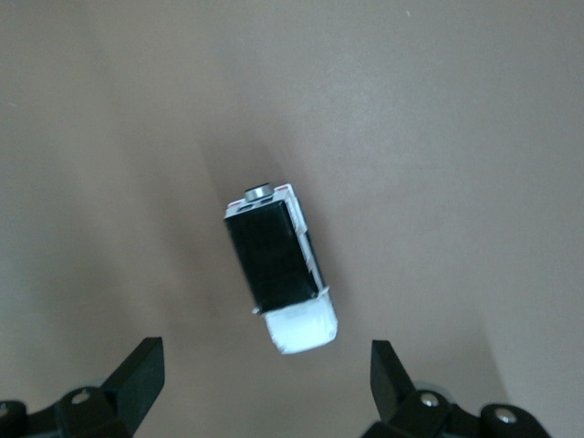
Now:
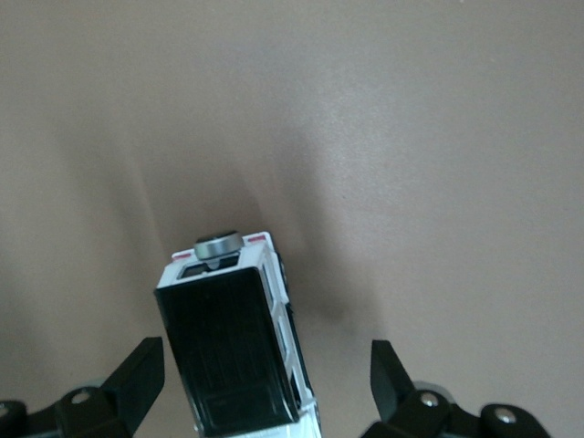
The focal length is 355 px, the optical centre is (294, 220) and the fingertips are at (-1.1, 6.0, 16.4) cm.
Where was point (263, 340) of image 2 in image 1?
[291, 245]
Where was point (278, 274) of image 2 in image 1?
[298, 210]
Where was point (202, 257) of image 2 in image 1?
[249, 200]
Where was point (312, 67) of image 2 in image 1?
[310, 71]
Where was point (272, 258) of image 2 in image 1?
[293, 200]
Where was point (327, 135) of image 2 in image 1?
[324, 116]
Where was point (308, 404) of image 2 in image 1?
[324, 290]
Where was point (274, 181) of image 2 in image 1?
[291, 150]
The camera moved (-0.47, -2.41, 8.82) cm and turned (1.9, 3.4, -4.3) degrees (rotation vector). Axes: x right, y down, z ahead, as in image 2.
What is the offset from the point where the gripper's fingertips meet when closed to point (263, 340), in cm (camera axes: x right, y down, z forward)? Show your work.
Match in image 1: (291, 245)
Lens distortion: small
With the camera's turn undone = (291, 245) rotated by (-1.9, -3.4, 4.3) degrees = (268, 256)
Disparity in y = 256 - 340 = -84 px
Pixels from centre = 256 - 220 = 36 px
Depth = (focal length · move down - pixels from centre · move ahead) / disparity = (355 · (-2.41) - 36 · 8.82) / (-84) = (-855.55 - 317.52) / (-84) = -1173.07 / (-84) = 14.0 cm
Right of the camera = (x - centre x) · depth / focal length = (263 - 294) · 14.0 / 355 = -1.2 cm
Down from the camera = (y - centre y) · depth / focal length = (340 - 220) · 14.0 / 355 = 4.7 cm
From the fingertips = (right, down, depth) - fingertips = (-1.2, 4.7, 14.0) - (-1.1, 6.0, 16.4) = (-0.1, -1.3, -2.4) cm
Is that point where the fingertips would close? maybe
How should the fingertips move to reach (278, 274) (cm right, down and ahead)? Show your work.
Match in image 1: (298, 210)
Lens distortion: small
With the camera's turn undone = (298, 210) rotated by (-1.9, -3.4, 4.3) degrees = (277, 221)
Disparity in y = 221 - 274 = -53 px
Pixels from centre = 221 - 220 = 1 px
Depth = (focal length · move down - pixels from centre · move ahead) / disparity = (355 · (-2.41) - 1 · 8.82) / (-53) = (-855.55 - 8.82) / (-53) = -864.37 / (-53) = 16.3 cm
Right of the camera = (x - centre x) · depth / focal length = (278 - 294) · 16.3 / 355 = -0.7 cm
Down from the camera = (y - centre y) · depth / focal length = (274 - 220) · 16.3 / 355 = 2.5 cm
From the fingertips = (right, down, depth) - fingertips = (-0.7, 2.5, 16.3) - (-1.1, 6.0, 16.4) = (0.4, -3.5, -0.1) cm
Is that point where the fingertips would close? no
